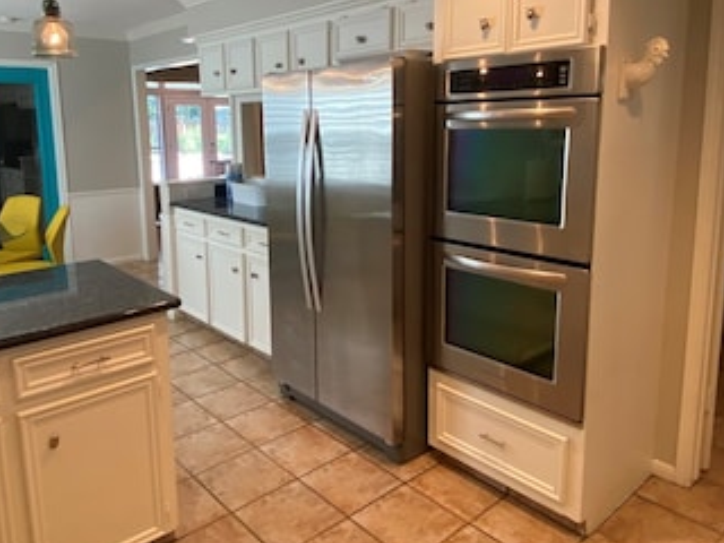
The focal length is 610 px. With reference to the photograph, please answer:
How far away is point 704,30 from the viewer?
7.59 feet

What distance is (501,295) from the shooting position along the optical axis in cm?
244

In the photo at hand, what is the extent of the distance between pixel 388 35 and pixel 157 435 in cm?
221

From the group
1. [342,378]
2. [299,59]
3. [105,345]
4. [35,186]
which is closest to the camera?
[105,345]

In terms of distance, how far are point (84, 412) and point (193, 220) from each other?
97.2 inches

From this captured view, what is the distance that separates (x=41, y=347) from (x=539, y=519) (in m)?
1.90

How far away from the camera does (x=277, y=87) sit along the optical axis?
2875 millimetres

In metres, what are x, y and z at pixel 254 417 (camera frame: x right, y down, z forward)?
(-0.56, 0.73, 3.23)

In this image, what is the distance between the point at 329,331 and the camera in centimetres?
295

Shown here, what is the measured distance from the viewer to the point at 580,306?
85.3 inches

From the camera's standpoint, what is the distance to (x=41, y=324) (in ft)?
5.79

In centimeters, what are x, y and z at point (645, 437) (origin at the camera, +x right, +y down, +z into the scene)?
(117, 67, 270)

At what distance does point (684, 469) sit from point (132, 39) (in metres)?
6.08

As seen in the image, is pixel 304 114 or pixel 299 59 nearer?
pixel 304 114

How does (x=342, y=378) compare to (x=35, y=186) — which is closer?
(x=342, y=378)

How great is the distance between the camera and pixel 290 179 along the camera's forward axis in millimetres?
2906

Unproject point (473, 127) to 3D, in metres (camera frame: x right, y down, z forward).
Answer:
(0.43, -0.56, 2.36)

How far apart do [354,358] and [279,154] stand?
3.39 ft

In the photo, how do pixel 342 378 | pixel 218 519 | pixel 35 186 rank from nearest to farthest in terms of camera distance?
pixel 218 519 → pixel 342 378 → pixel 35 186

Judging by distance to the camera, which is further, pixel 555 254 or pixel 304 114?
pixel 304 114

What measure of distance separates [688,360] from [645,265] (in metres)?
0.48

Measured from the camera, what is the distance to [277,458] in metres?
2.86

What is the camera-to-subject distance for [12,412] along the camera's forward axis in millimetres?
1757
